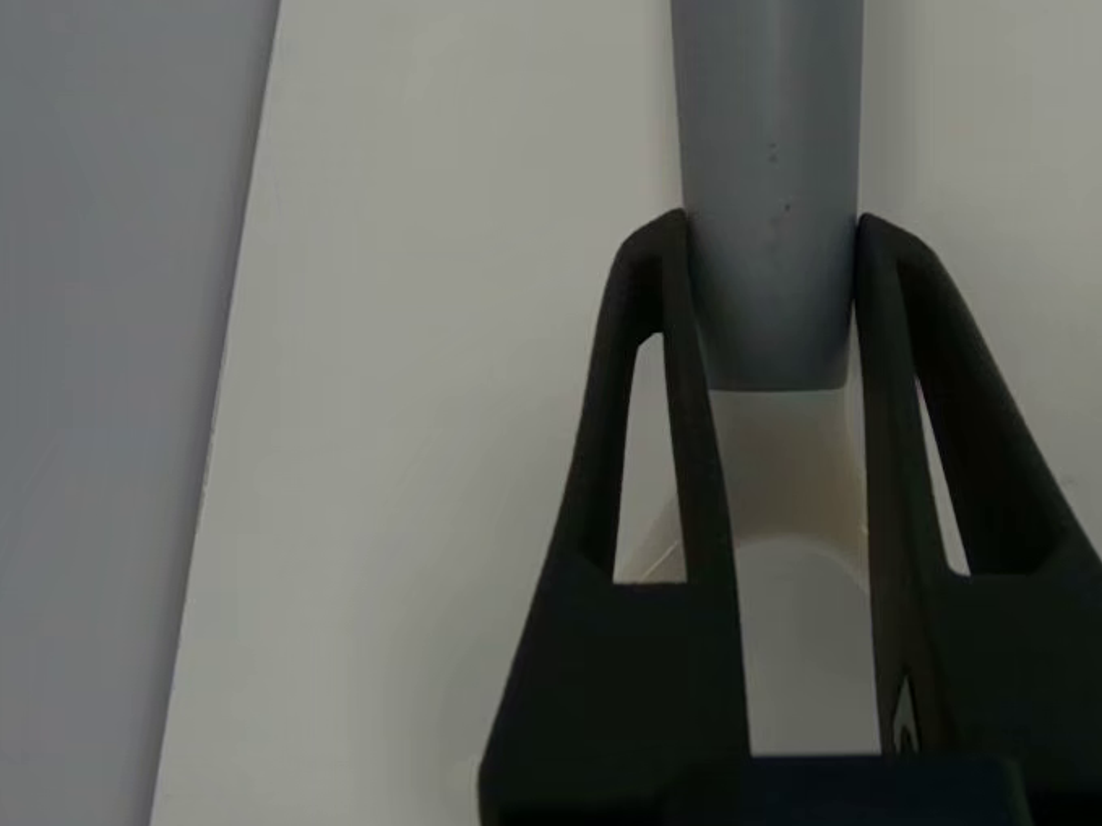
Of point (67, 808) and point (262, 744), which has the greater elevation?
point (67, 808)
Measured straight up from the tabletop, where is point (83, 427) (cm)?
approximately 2.6 cm
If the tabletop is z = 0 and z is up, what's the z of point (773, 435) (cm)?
approximately 1.7 cm
